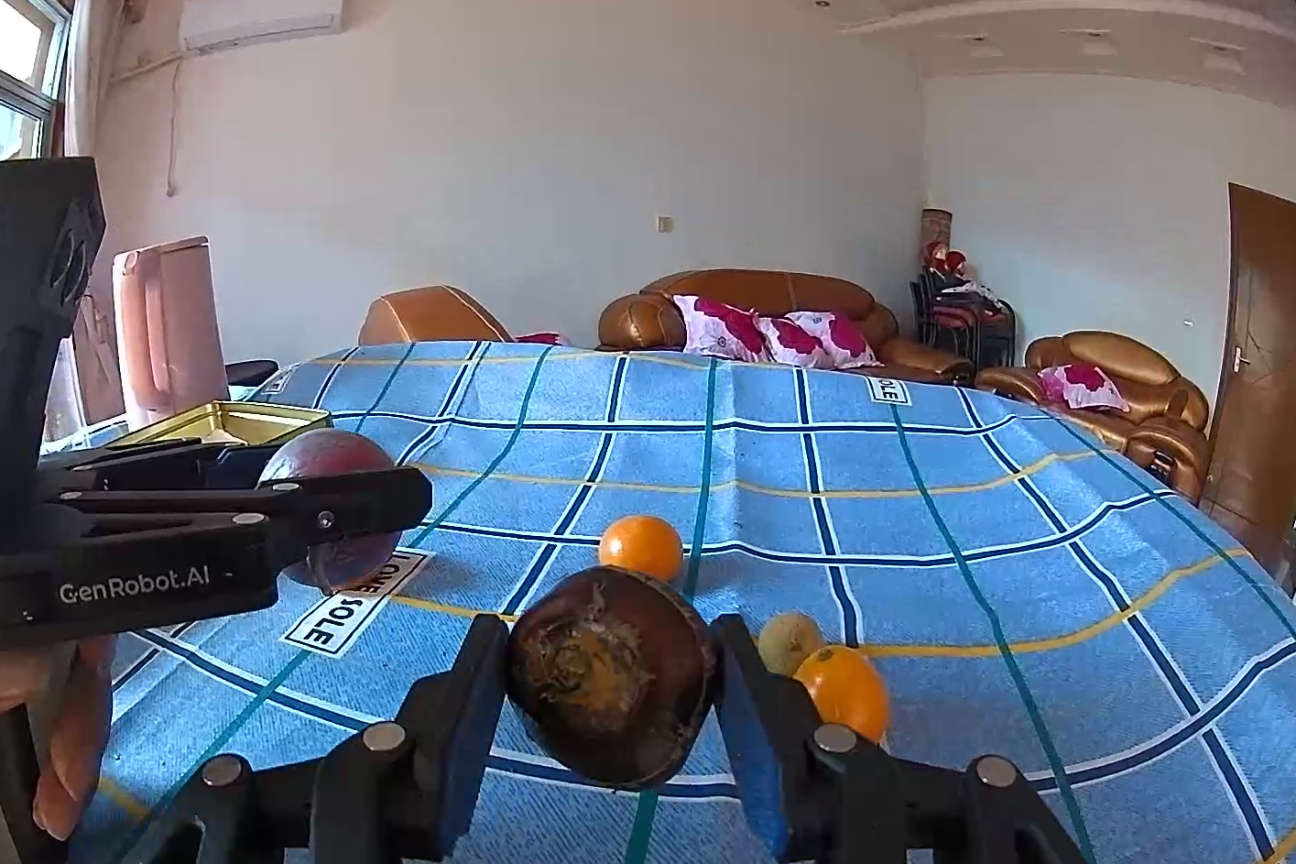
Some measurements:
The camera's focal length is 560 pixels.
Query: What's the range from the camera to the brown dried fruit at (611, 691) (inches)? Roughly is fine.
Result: 4
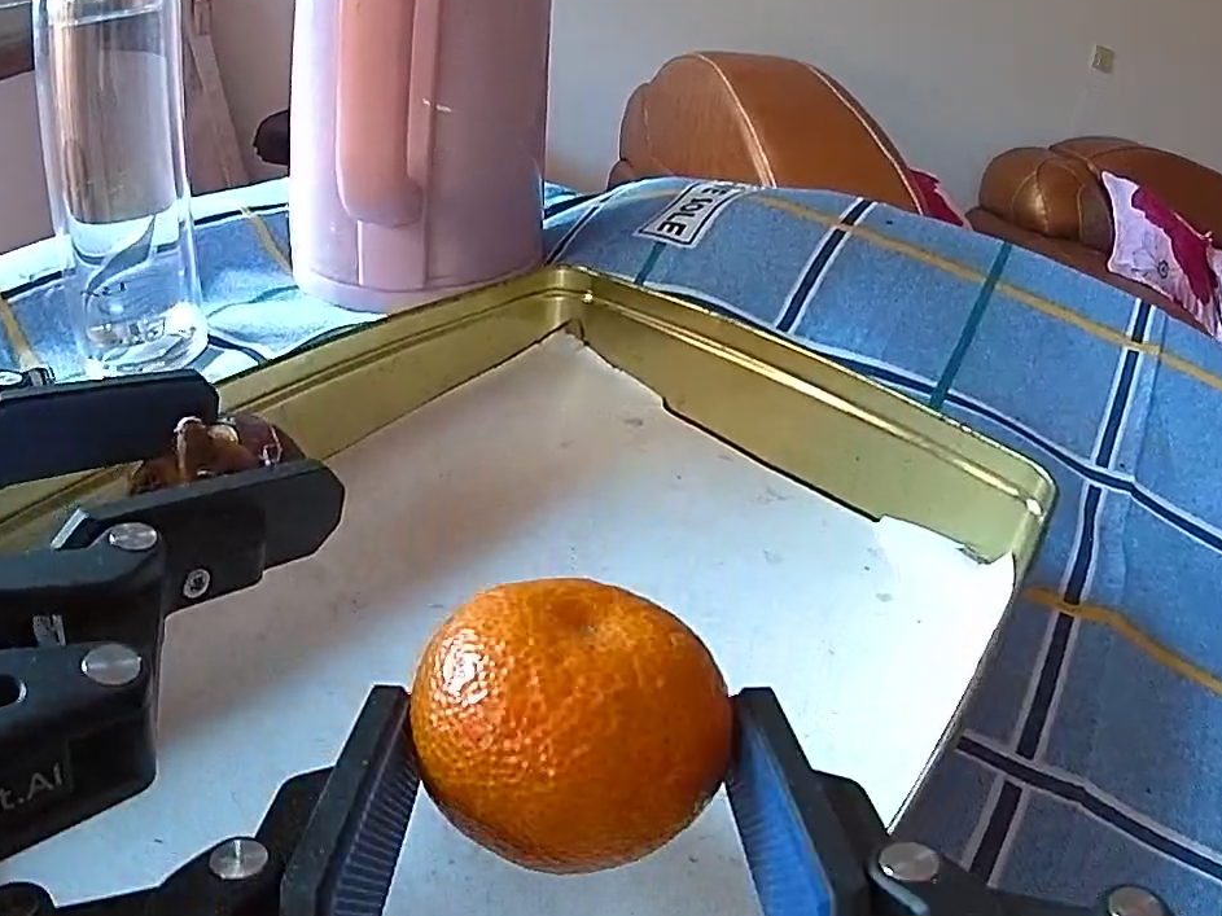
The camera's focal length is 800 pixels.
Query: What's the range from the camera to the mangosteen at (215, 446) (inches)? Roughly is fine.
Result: 6
